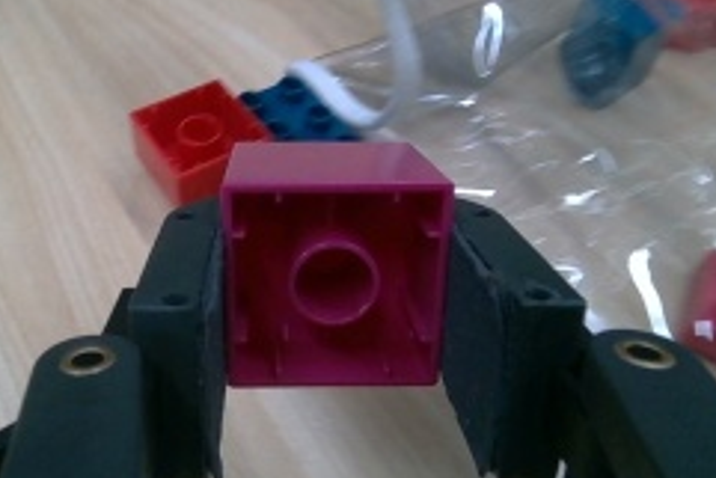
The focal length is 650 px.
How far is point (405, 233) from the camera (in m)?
0.095
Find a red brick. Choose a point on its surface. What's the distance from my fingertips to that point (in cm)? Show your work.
Where the fingertips would meet: pixel (326, 239), depth ≈ 11.2 cm
Red brick: pixel (194, 138), depth ≈ 19.8 cm
Ahead = object depth - fingertip depth = 19.8 - 11.2 = 8.6 cm
Right of the fingertips ≈ -3.4 cm
Down from the fingertips ≈ -2.6 cm
Straight-line distance = √(ahead² + right² + down²) = √(8.6² + (-3.4)² + (-2.6)²) = 9.6 cm
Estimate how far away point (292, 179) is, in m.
0.090
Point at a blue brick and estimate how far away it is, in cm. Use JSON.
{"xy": [301, 111], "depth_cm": 21.6}
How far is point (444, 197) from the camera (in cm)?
9.0
